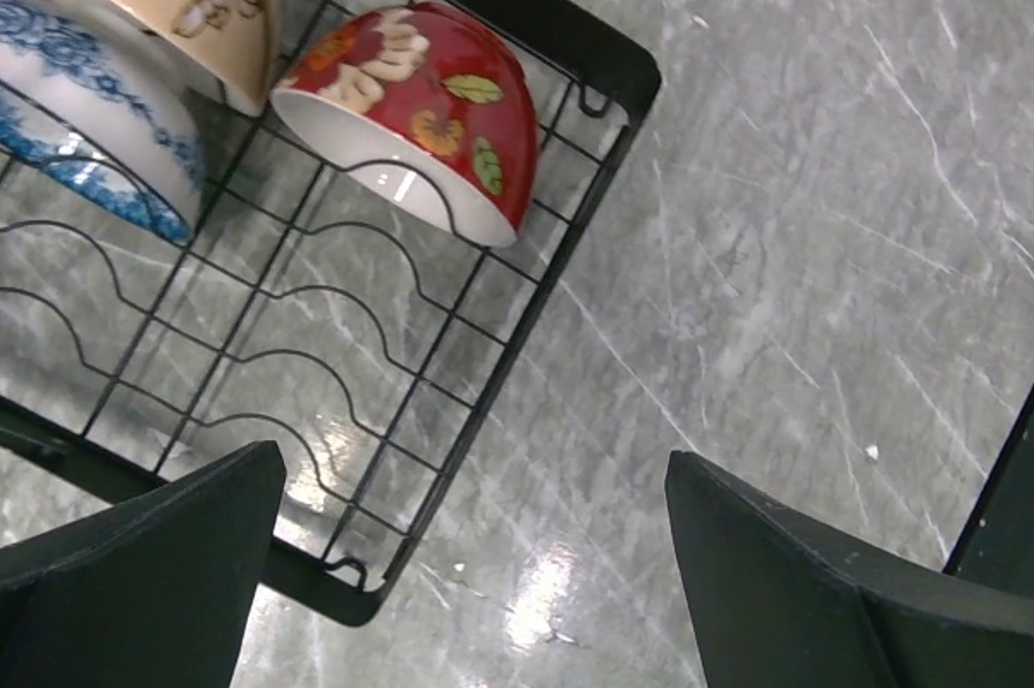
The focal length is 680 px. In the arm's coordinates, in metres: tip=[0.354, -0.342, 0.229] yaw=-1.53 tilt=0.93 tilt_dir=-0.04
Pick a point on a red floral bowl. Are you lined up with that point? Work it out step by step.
Red floral bowl: at (417, 86)
Going straight down, the gripper lands at: (449, 434)
Gap right in the image ≈ -0.017 m
Gap up in the image ≈ 0.126 m
Image right, in the arm's axes = (cos(yaw), sin(yaw)) = (cos(-1.53), sin(-1.53)) = (0.041, -0.999)
Image up, in the arm's axes = (-sin(yaw), cos(yaw)) = (0.999, 0.041)
Move = gap right × image right + gap up × image up = -0.017 × (0.041, -0.999) + 0.126 × (0.999, 0.041) = (0.125, 0.022) m
New position = tip + move = (0.354, -0.342) + (0.125, 0.022) = (0.479, -0.320) m
Length of the move = √(0.125² + 0.022²) = 0.127 m
Lined up (within 0.02 m)? 0.127 ≥ 0.02, so no
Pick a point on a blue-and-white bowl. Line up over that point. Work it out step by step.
Blue-and-white bowl: at (38, 81)
Going straight down, the gripper lands at: (449, 434)
Gap right in the image ≈ -0.142 m
Gap up in the image ≈ 0.120 m
Image right, in the arm's axes = (cos(yaw), sin(yaw)) = (cos(-1.53), sin(-1.53)) = (0.041, -0.999)
Image up, in the arm's axes = (-sin(yaw), cos(yaw)) = (0.999, 0.041)
Move = gap right × image right + gap up × image up = -0.142 × (0.041, -0.999) + 0.120 × (0.999, 0.041) = (0.114, 0.147) m
New position = tip + move = (0.354, -0.342) + (0.114, 0.147) = (0.468, -0.195) m
Length of the move = √(0.114² + 0.147²) = 0.186 m
Lined up before moving (within 0.02 m)? 0.186 ≥ 0.02, so no
